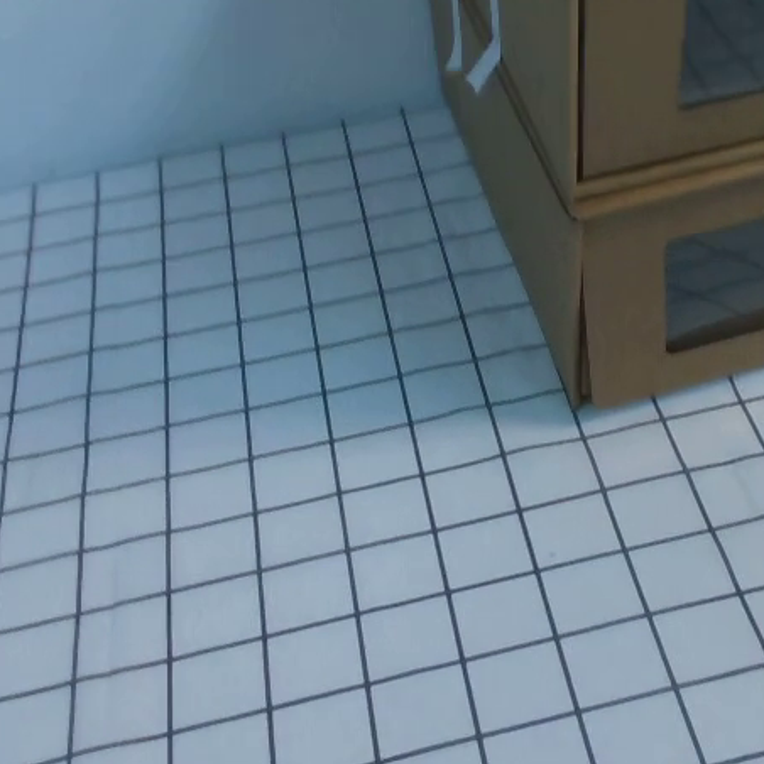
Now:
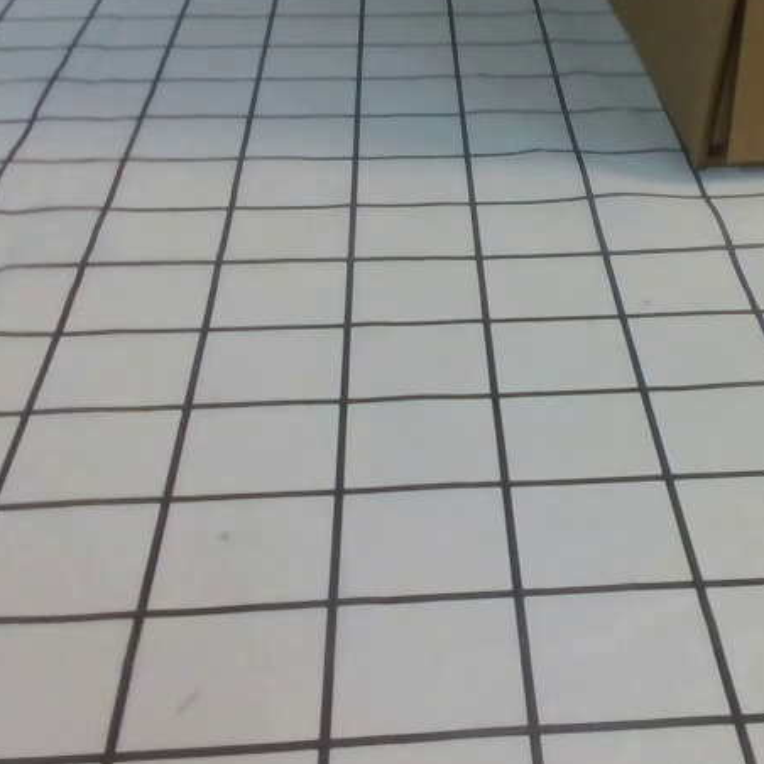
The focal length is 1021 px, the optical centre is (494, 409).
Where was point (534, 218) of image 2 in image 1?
[467, 483]
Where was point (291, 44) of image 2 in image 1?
[258, 316]
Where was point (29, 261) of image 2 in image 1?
[131, 594]
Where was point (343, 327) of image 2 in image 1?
[355, 616]
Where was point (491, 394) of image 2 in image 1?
[460, 660]
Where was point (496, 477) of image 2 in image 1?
[472, 732]
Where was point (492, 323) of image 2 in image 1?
[452, 594]
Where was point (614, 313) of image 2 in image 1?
[531, 569]
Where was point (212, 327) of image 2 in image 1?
[268, 633]
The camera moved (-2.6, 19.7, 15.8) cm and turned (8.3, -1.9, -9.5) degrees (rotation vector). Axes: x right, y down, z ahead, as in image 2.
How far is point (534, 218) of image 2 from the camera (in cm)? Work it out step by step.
Match in image 1: (467, 483)
Lens distortion: small
Without the rotation = (467, 483) rotated by (-8.3, 1.9, 9.5) degrees = (476, 631)
Parallax in y = 631 - 218 = 413 px
Pixels from centre = 631 - 409 = 222 px
Depth = (focal length * move down - pixels from centre * move ahead) / parallax = (1021 * 19.7 - 222 * 15.8) / 413 = (20113.7 - 3507.6) / 413 = 16606.1 / 413 = 40.2 cm
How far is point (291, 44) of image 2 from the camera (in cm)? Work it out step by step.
Match in image 1: (258, 316)
Lens distortion: small
Without the rotation = (258, 316) rotated by (-8.3, 1.9, 9.5) degrees = (301, 429)
Parallax in y = 429 - 44 = 385 px
Pixels from centre = 429 - 409 = 20 px
Depth = (focal length * move down - pixels from centre * move ahead) / parallax = (1021 * 19.7 - 20 * 15.8) / 385 = (20113.7 - 316) / 385 = 19797.7 / 385 = 51.4 cm
